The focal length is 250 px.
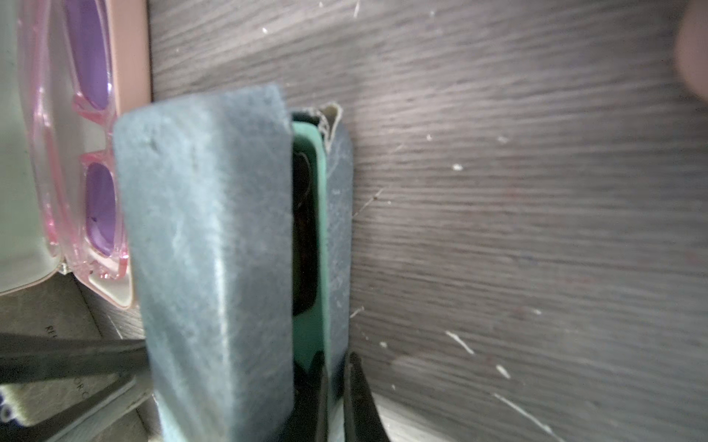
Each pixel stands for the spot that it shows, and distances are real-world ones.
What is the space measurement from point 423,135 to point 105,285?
7.22 inches

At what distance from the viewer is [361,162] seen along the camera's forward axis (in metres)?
0.08

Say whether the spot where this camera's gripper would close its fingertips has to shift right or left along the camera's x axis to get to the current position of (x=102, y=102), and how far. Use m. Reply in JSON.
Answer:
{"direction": "left", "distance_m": 0.109}

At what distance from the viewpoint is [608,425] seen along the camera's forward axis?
6.4 centimetres

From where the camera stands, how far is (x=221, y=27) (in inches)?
3.51

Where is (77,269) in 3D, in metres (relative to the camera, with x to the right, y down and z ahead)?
(-0.163, 0.027, 0.151)

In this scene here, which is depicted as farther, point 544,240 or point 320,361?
point 320,361

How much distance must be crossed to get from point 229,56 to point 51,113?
0.11 meters

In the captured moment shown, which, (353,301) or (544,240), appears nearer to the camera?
(544,240)

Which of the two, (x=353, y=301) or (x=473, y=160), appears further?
(x=353, y=301)

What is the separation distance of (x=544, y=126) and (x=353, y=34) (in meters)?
0.05

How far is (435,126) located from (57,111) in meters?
0.18

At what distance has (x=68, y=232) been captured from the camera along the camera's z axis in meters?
0.14

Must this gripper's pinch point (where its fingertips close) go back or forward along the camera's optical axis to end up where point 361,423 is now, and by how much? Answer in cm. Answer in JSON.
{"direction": "back", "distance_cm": 3.4}

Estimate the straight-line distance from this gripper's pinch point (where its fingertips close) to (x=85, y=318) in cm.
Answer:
22.2

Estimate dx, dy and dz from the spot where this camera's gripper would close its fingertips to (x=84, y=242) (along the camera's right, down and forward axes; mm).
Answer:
(-150, -39, 48)

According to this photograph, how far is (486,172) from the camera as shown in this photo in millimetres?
64

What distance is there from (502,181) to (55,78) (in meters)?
0.20

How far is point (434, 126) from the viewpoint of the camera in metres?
0.07

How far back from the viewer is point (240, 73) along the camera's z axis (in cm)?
9.0

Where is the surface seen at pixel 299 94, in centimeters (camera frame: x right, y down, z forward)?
(-1.5, -3.9, 8.2)

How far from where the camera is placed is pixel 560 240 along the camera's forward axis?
0.198ft

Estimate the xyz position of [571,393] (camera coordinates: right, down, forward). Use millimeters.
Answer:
(61, 43, 66)

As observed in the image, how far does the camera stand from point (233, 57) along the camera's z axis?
0.09 m

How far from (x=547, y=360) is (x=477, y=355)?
0.02 metres
